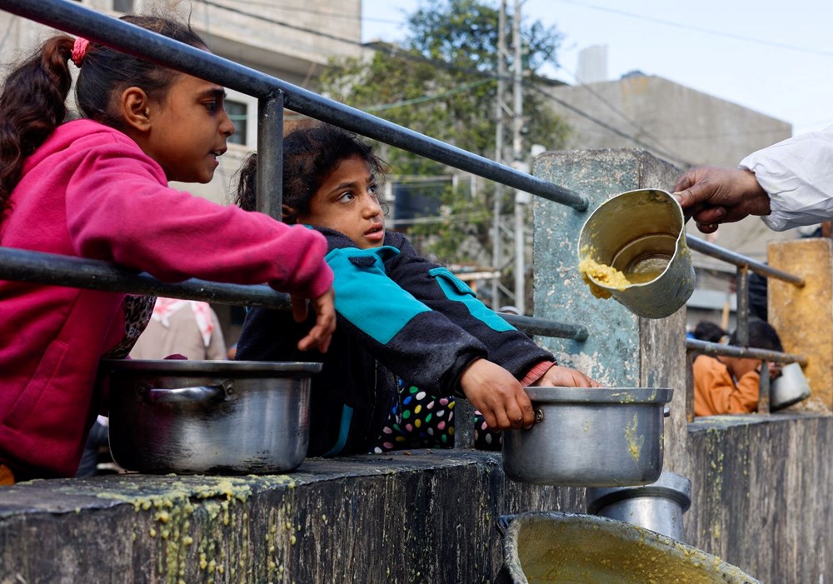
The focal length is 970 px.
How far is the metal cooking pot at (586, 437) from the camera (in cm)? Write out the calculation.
Edge pixels: (501, 437), (663, 437)
Real size ≈ 33.5 cm
Size in the image = 663 - 501 = 162 px
Depth = focal length * real size / size in the image = 970 * 33.5 / 162 = 200.6 cm
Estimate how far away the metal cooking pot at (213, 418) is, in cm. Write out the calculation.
Edge pixels: (108, 413), (310, 413)
Real size ≈ 36.4 cm
Size in the image = 310 - 108 = 202 px
Depth = focal length * real size / size in the image = 970 * 36.4 / 202 = 174.8 cm
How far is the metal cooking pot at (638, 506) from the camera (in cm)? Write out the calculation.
Edge pixels: (586, 489), (683, 519)
Real size ≈ 27.3 cm
Size in the image = sqrt((683 - 586)^2 + (519 - 489)^2) = 102 px
Depth = focal length * real size / size in the image = 970 * 27.3 / 102 = 259.6 cm
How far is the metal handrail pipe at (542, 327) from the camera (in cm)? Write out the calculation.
Edge pixels: (506, 321), (588, 332)
Real size ≈ 25.3 cm
Size in the image = sqrt((588 - 506)^2 + (332 - 321)^2) = 83 px
Depth = focal length * real size / size in the image = 970 * 25.3 / 83 = 295.7 cm
